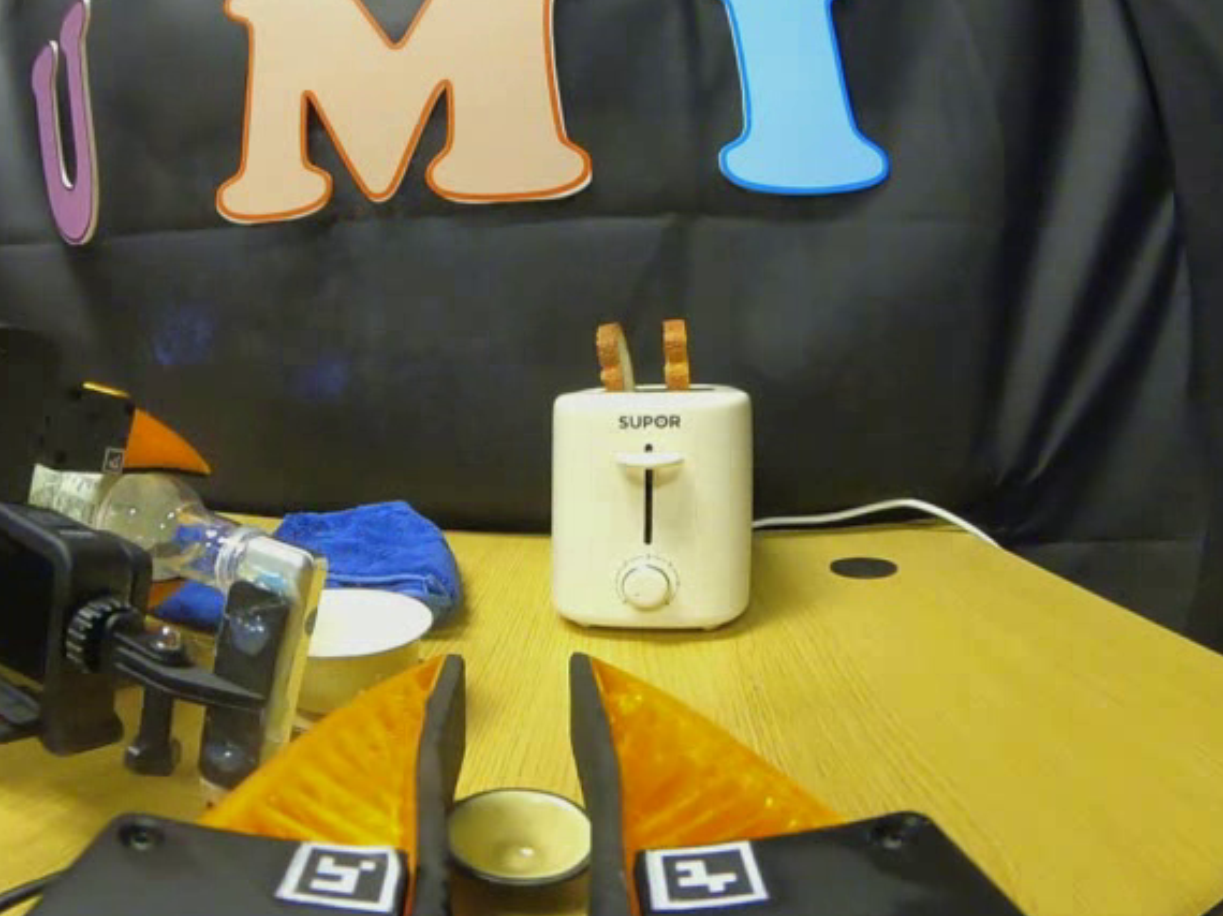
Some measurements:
Input: Edge to edge, how wide is the white toaster (centimetres)? Roughly is fine. Number only.
Output: 13
Input: What is the distance between the camera and the blue towel (centimetres)? Roughly is fine. Number only.
Output: 50
